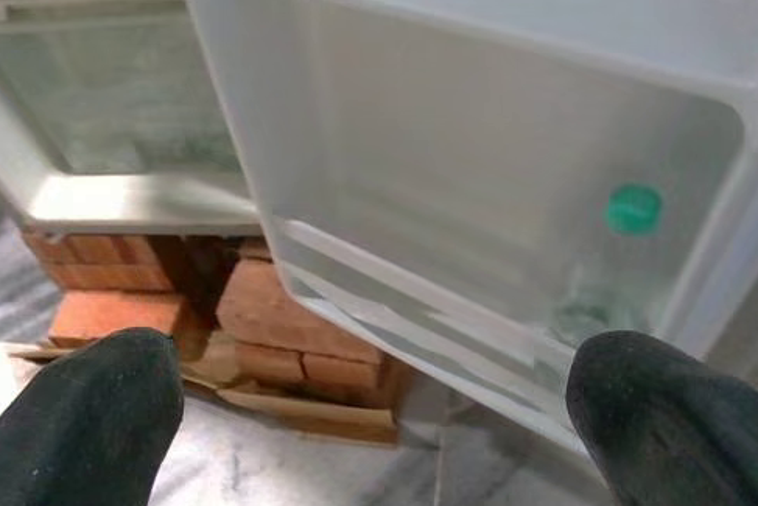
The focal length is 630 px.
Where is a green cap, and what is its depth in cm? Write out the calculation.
Pixel: (631, 214)
Endpoints: (606, 209), (660, 209)
Apparent size = 660 - 606 = 54 px
Real size ≈ 3.1 cm
Distance = focal length · real size / apparent size = 630 · 3.1 / 54 = 36.2 cm
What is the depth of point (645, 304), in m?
0.407
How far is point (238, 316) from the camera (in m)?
0.771
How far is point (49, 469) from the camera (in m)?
0.062
